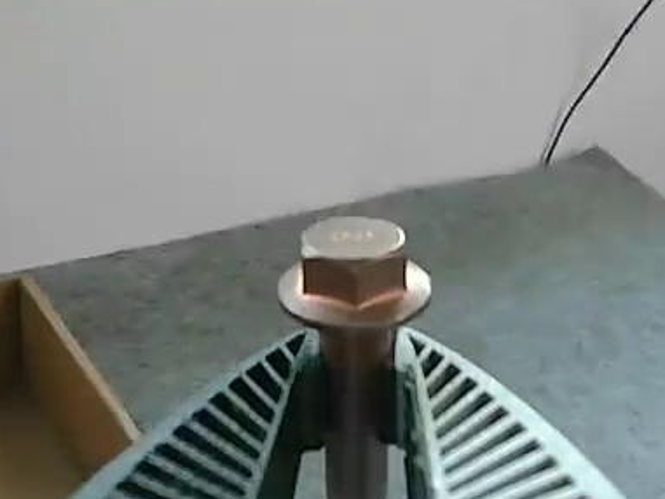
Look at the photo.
If you measured from the camera, would the spot at pixel column 405, row 393 or the spot at pixel column 171, row 187 be closer?

spot at pixel column 405, row 393

How far back from the lens is the spot at pixel column 583, row 328? I need it in inches. Round it.

20

Distance between the spot at pixel column 11, row 46 and the spot at pixel column 405, row 393 please
I need it in inches. Round it.

14

What's the depth of the spot at pixel column 322, row 293 in this frame? I need it in inches. Round it.

4

Using depth, how far is the spot at pixel column 171, row 187 from the spot at pixel column 322, row 293? I need it in inches. Round it.

15

Distance from the spot at pixel column 541, row 107 to the spot at pixel column 583, row 328? I need it in inches. Round it.

9

Find the distance between the spot at pixel column 541, row 107 and the camera. I need it in inches. Round it.

25

